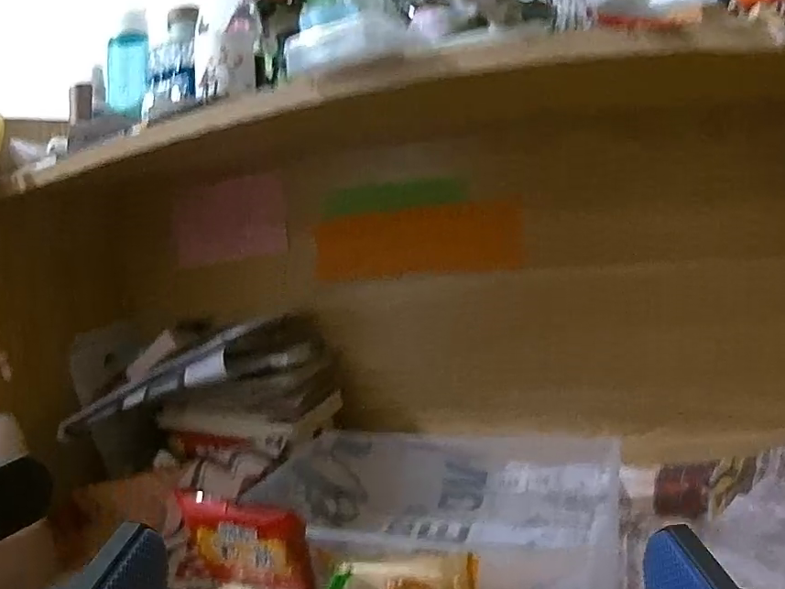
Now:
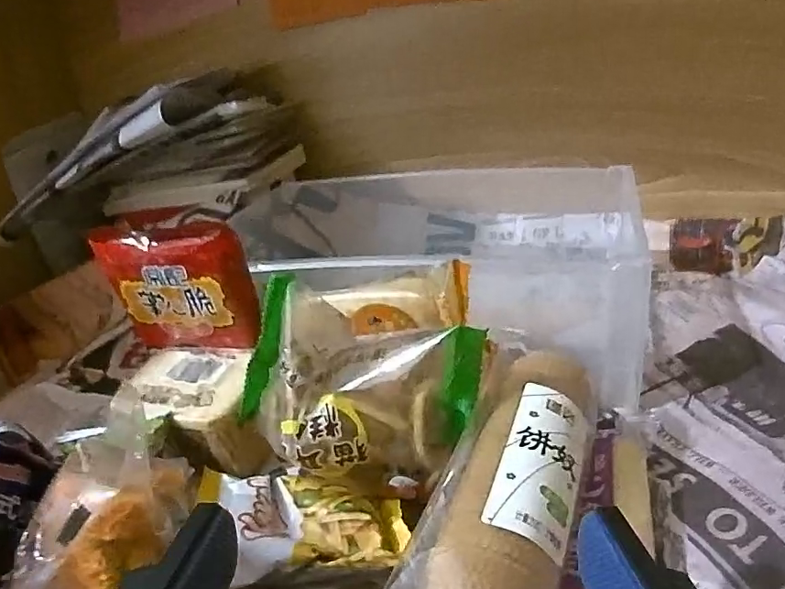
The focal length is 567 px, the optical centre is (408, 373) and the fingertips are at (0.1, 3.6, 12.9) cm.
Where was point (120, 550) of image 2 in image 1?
out of view
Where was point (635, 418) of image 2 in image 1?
out of view
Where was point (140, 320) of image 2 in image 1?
[209, 559]
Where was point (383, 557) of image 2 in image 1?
out of view
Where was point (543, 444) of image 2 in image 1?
out of view
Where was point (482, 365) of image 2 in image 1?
out of view
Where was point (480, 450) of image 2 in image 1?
out of view
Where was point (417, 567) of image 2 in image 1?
out of view
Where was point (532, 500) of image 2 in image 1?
out of view
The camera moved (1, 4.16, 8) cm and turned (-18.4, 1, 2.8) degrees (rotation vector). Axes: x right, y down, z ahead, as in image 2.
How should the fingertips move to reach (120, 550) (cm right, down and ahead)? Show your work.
Same point in image 1: out of view, so can't triangulate
Estimated depth ≈ 13.9 cm
Right of the camera ≈ -8.1 cm
Down from the camera ≈ 5.0 cm
Offset = (right, down, depth) - fingertips = (-8.1, 5.0, 13.9) - (0.1, 3.6, 12.9) = (-8.2, 1.4, 1.0) cm
Is that point where the fingertips would close? no
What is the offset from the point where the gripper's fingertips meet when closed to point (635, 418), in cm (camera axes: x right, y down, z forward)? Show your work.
Same point in image 1: out of view, so can't triangulate
Estimated depth ≈ 24.7 cm
Right of the camera ≈ 10.5 cm
Down from the camera ≈ 2.1 cm
Offset = (right, down, depth) - fingertips = (10.5, 2.1, 24.7) - (0.1, 3.6, 12.9) = (10.4, -1.5, 11.8) cm
Is that point where the fingertips would close? no
